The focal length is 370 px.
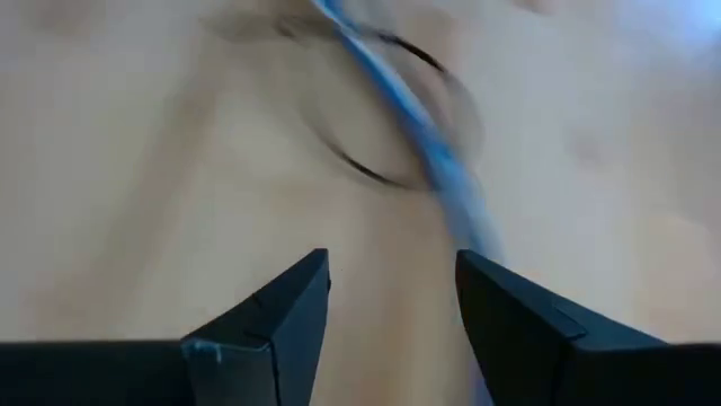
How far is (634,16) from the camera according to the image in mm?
230

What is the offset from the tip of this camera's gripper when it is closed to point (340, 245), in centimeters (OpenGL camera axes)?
(-1.9, 0.1, -4.4)

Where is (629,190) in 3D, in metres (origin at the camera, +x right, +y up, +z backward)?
(0.139, 0.007, -0.187)

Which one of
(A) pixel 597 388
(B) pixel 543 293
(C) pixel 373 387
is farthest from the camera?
(C) pixel 373 387

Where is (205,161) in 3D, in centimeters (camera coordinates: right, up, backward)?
(-6.6, 1.7, -15.5)

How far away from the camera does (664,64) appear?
0.221 m

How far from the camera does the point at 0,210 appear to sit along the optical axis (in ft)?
0.449

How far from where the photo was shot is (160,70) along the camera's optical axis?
0.165 m

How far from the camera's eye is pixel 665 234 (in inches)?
7.16

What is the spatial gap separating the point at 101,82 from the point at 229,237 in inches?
3.58

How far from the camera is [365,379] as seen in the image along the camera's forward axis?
13.9cm

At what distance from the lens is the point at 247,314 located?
6.4 centimetres

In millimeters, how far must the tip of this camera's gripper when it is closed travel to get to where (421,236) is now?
54

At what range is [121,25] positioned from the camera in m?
0.169

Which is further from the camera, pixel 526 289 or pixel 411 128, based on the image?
pixel 411 128

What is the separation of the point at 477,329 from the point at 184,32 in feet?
0.593

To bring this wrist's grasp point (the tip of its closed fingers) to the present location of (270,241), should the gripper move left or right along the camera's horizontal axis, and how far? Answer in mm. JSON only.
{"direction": "left", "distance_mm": 47}

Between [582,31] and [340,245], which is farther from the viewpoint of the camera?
[582,31]

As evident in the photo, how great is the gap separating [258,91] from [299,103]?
1.9 cm

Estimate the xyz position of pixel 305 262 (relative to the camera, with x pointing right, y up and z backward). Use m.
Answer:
(-0.014, -0.015, -0.091)

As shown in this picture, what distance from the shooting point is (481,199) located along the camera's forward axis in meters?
0.171

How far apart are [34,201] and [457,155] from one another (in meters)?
0.178

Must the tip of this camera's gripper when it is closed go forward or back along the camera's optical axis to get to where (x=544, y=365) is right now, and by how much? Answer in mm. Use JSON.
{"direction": "back", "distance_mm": 46}

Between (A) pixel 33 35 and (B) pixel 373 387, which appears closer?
(B) pixel 373 387

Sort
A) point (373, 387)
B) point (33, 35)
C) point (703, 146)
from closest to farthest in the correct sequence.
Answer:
point (373, 387) < point (33, 35) < point (703, 146)

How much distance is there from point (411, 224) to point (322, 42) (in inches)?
4.05
